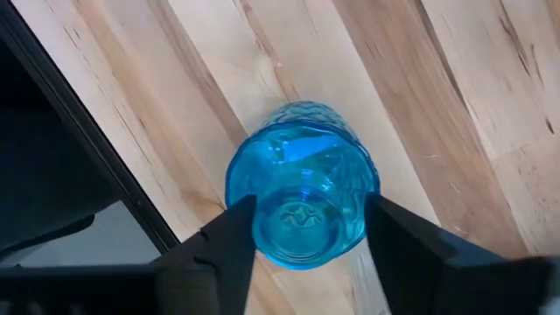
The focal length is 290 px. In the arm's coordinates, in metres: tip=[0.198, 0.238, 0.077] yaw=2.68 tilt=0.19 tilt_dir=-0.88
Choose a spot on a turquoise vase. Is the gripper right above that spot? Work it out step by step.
Turquoise vase: pixel (302, 185)
Going straight down, the gripper lands at: (313, 206)
Error right in the image ~ -0.004 m
Error up in the image ~ 0.009 m
Image right, in the arm's axes = (cos(yaw), sin(yaw)) = (cos(2.68), sin(2.68)) = (-0.895, 0.445)
Image up, in the arm's axes = (-sin(yaw), cos(yaw)) = (-0.445, -0.895)
Move = error right * image right + error up * image up = -0.004 * (-0.895, 0.445) + 0.009 * (-0.445, -0.895) = (0.000, -0.010) m
New position = tip + move = (0.198, 0.238) + (0.000, -0.010) = (0.198, 0.228) m
Length of the move = sqrt(0.000**2 + (-0.010)**2) = 0.010 m
Lined up (within 0.02 m)? 0.010 < 0.02, so yes
